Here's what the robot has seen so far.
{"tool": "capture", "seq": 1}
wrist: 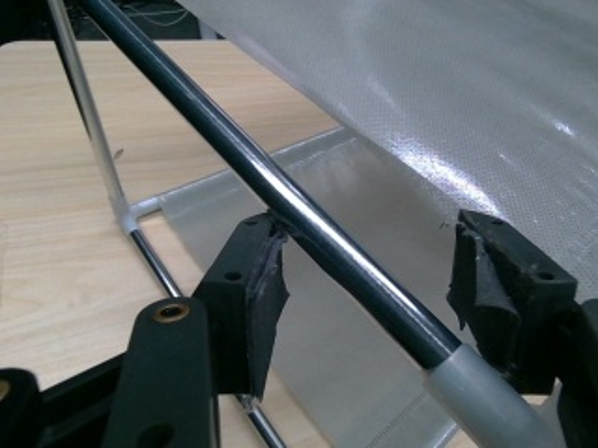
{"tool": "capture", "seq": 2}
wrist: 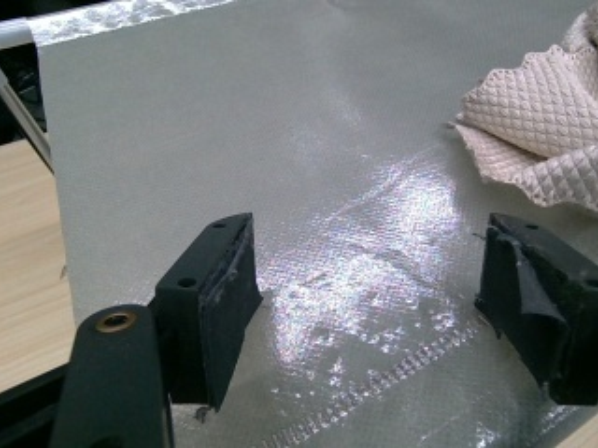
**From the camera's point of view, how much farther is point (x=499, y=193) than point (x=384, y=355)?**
2.1 cm.

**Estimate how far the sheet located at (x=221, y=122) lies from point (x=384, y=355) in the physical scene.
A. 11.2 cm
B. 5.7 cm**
A

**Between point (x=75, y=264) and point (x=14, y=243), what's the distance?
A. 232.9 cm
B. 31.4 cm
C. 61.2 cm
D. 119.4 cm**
B

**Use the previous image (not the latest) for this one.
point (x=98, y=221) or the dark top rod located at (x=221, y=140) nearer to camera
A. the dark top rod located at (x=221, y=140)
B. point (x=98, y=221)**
A

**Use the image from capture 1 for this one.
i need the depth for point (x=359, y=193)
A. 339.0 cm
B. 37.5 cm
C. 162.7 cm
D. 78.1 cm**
B

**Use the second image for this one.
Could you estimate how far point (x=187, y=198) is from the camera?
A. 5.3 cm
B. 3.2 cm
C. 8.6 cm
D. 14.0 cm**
D

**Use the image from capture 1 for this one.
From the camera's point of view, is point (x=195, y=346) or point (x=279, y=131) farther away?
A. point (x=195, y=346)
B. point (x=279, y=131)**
B

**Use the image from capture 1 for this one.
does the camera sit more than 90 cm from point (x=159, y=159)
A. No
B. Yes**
A

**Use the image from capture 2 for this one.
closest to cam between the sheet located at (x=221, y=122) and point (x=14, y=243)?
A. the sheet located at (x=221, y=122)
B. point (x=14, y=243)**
A

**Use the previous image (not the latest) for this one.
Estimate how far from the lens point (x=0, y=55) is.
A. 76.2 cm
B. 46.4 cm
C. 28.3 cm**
B

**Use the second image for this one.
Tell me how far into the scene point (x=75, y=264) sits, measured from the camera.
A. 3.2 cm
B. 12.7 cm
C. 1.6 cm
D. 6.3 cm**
B

